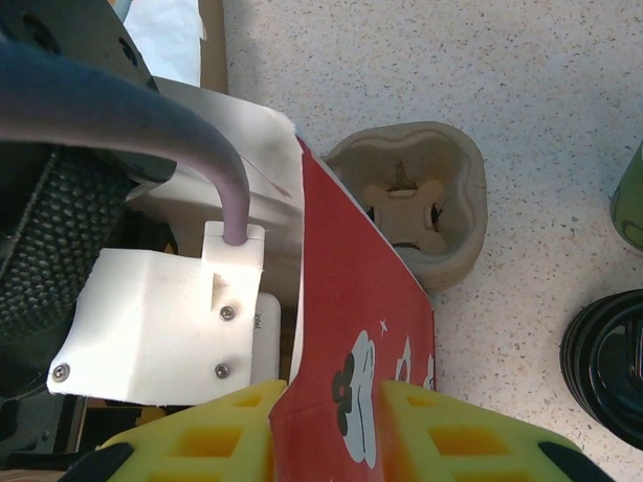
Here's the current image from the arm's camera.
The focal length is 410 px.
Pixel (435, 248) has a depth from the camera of 275 mm.
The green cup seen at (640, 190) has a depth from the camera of 229 mm.
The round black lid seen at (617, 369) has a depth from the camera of 234 mm.
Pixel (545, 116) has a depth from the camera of 336 mm.
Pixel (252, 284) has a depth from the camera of 144 mm.
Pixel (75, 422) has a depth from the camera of 145 mm.
